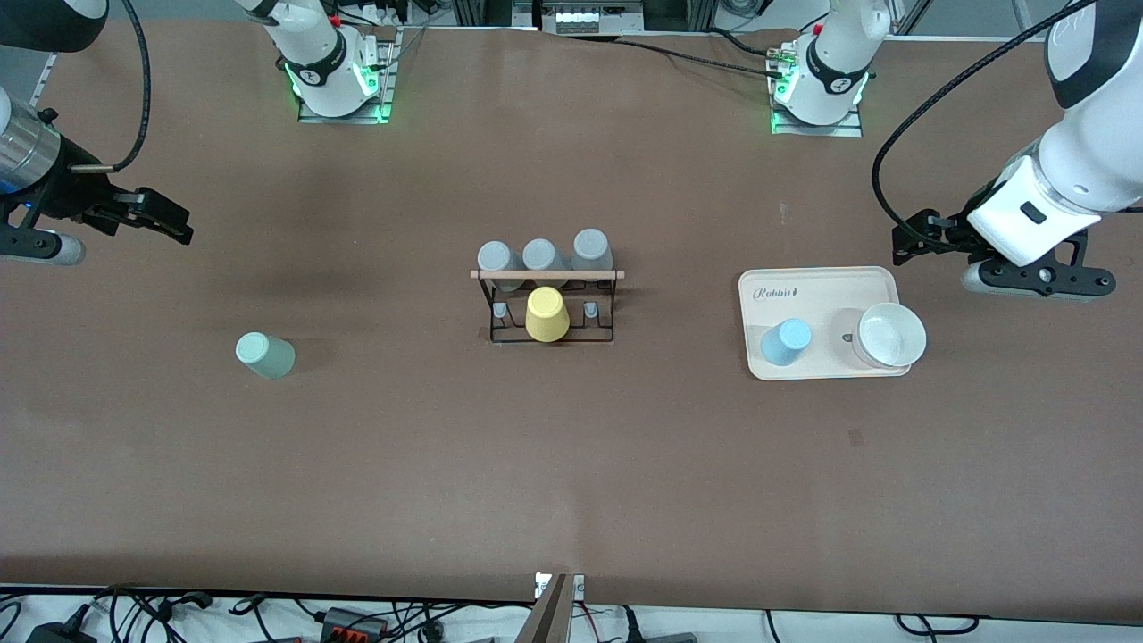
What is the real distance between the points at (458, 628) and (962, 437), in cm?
94.0
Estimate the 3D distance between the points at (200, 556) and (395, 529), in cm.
32.7
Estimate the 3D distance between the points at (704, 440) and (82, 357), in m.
1.174
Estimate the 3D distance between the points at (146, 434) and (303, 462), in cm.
29.5
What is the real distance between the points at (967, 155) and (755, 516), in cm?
89.6
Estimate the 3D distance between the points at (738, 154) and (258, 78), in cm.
107.4
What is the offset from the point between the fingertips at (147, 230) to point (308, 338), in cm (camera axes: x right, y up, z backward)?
0.7, -14.2, -41.2
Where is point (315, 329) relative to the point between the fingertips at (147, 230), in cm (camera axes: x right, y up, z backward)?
1.8, -12.5, -41.7
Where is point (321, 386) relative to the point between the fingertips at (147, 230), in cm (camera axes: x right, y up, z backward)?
4.7, -22.8, -37.9
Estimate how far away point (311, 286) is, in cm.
114.5
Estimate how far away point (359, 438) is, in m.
1.048
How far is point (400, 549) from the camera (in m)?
0.987
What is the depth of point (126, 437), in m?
1.047
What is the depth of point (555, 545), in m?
0.988
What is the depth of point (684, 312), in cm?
112.2
